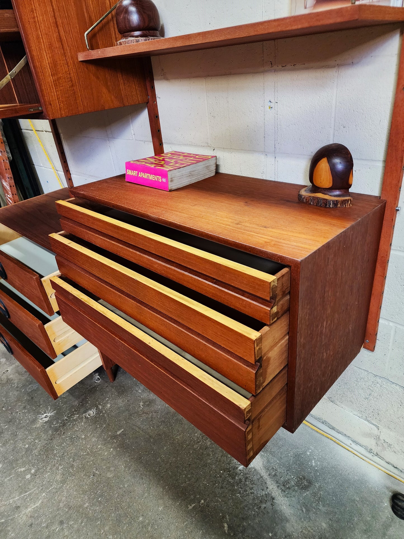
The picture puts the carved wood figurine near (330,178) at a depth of 1046 millimetres.
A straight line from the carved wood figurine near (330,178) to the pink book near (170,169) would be 456 millimetres long.
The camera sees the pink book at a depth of 1281 millimetres.
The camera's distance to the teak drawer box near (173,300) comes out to 1006 millimetres.
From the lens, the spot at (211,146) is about 1491 millimetres away.
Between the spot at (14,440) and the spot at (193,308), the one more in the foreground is the spot at (193,308).
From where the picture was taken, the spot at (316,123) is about 1192 millimetres away.
